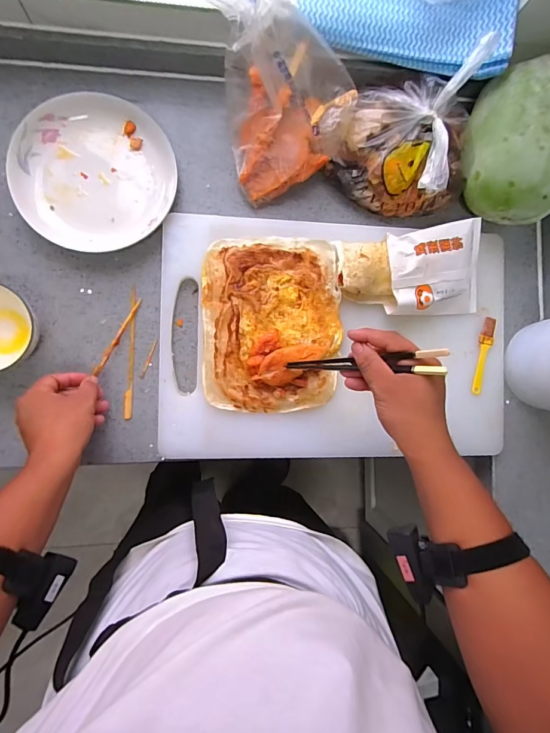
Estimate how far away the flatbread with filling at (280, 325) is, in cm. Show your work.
Edges: (272, 238), (272, 413)
True size across the line of sight ≈ 25.6 cm
Size in the image = 413 − 238 = 175 px
Focal length ≈ 390 px
Depth = focal length × true size / size in the image = 390 × 25.6 / 175 = 57.1 cm
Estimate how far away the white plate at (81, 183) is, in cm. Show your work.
Edges: (5, 172), (177, 172)
True size across the line of sight ≈ 24.3 cm
Size in the image = 177 − 5 = 172 px
Depth = focal length × true size / size in the image = 390 × 24.3 / 172 = 55.1 cm
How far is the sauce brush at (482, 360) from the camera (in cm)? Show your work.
Edges: (490, 317), (477, 395)
True size across the line of sight ≈ 12.6 cm
Size in the image = √((490 − 477)² + (395 − 317)²) = 79 px
Depth = focal length × true size / size in the image = 390 × 12.6 / 79 = 62.2 cm
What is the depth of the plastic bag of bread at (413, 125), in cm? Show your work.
Edges: (487, 33), (437, 210)
True size across the line of sight ≈ 26.0 cm
Size in the image = √((487 − 437)² + (210 − 33)²) = 184 px
Depth = focal length × true size / size in the image = 390 × 26.0 / 184 = 55.1 cm
